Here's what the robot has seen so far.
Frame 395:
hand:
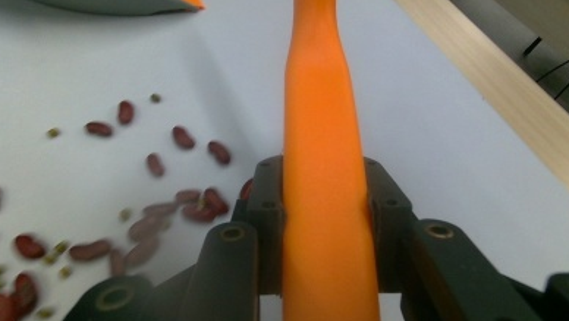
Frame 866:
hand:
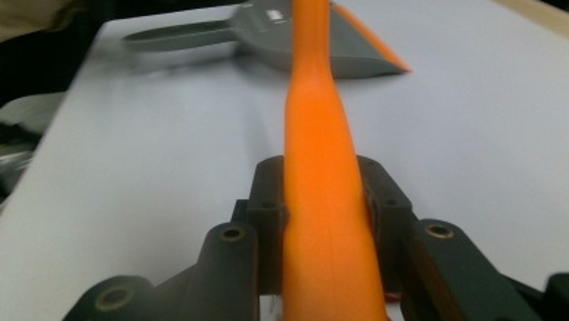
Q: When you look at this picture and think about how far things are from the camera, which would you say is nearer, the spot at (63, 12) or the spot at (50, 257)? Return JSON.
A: {"result": "spot at (50, 257)"}
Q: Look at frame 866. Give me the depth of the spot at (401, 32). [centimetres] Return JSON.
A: {"result_cm": 35.5}
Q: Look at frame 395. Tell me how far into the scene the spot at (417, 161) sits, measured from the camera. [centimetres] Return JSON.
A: {"result_cm": 20.2}
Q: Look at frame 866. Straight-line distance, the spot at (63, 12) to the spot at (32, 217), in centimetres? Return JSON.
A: {"result_cm": 27.2}
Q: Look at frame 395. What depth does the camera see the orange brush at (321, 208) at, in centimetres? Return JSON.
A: {"result_cm": 8.0}
